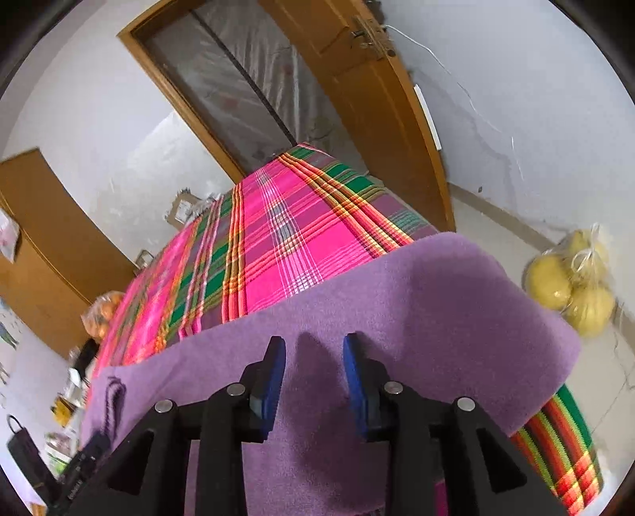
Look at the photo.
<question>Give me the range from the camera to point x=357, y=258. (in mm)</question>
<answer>About 178 millimeters.</answer>
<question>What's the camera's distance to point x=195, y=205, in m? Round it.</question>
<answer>1.19 meters or so.</answer>
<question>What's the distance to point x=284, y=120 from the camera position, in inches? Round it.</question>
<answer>56 inches or so.</answer>
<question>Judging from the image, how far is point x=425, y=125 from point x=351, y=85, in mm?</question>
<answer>511 millimeters</answer>
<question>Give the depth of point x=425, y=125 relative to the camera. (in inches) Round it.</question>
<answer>I'd estimate 26 inches.</answer>
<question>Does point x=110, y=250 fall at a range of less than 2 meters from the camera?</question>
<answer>yes</answer>
